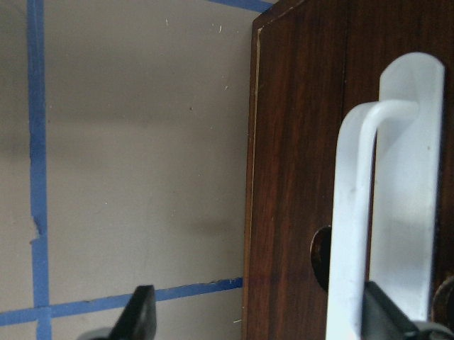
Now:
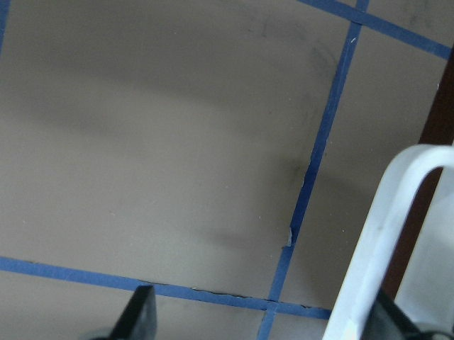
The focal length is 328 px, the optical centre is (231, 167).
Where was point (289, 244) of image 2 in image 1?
[36, 236]
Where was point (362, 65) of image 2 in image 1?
[62, 12]
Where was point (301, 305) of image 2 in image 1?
[84, 301]
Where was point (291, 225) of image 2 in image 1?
[32, 215]
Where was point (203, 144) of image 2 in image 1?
out of view
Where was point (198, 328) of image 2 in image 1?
out of view
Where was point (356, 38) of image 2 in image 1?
out of view
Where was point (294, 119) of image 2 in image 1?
out of view
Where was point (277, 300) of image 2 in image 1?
[47, 305]
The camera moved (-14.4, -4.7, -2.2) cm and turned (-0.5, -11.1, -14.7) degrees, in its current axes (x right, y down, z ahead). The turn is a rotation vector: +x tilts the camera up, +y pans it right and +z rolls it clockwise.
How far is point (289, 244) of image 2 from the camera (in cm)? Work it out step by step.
In image 1: (36, 236)
Lens distortion: small
Corrected for the turn = (36, 236) rotated by (0.5, 11.1, 14.7) degrees = (104, 188)
Parallax in x = 104 - 289 = -185 px
Pixels from centre = 104 - 231 = -127 px
Depth = (focal length * move right - pixels from centre * move ahead) / parallax = (328 * (-14.4) - (-127) * (-2.2)) / (-185) = (-4723.2 - 279.4) / (-185) = -5002.6 / (-185) = 27.0 cm
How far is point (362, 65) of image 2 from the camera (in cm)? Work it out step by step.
In image 1: (62, 12)
Lens distortion: small
Corrected for the turn = (62, 12) rotated by (0.5, 11.1, 14.7) degrees = (176, -9)
Parallax in x = 176 - 362 = -186 px
Pixels from centre = 176 - 231 = -55 px
Depth = (focal length * move right - pixels from centre * move ahead) / parallax = (328 * (-14.4) - (-55) * (-2.2)) / (-186) = (-4723.2 - 121) / (-186) = -4844.2 / (-186) = 26.0 cm
